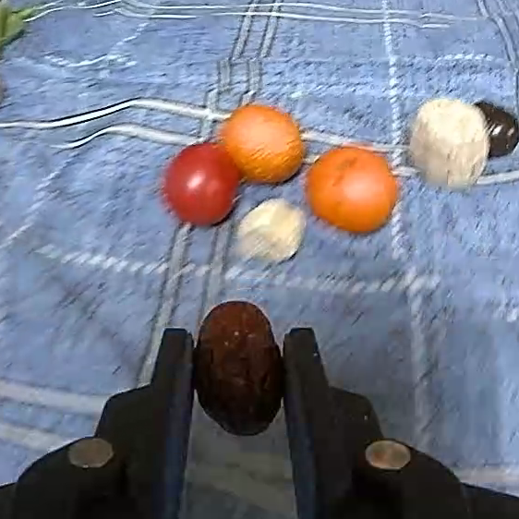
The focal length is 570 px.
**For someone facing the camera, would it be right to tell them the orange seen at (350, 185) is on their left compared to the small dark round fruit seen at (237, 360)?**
Yes

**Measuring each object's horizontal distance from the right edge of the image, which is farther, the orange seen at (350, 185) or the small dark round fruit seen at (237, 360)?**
The small dark round fruit

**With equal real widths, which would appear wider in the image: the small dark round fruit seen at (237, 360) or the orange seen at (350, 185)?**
The small dark round fruit

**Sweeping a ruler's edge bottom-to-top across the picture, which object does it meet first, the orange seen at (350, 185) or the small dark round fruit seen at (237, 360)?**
The small dark round fruit

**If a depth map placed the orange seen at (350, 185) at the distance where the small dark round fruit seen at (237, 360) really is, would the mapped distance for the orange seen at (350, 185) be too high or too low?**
Too low

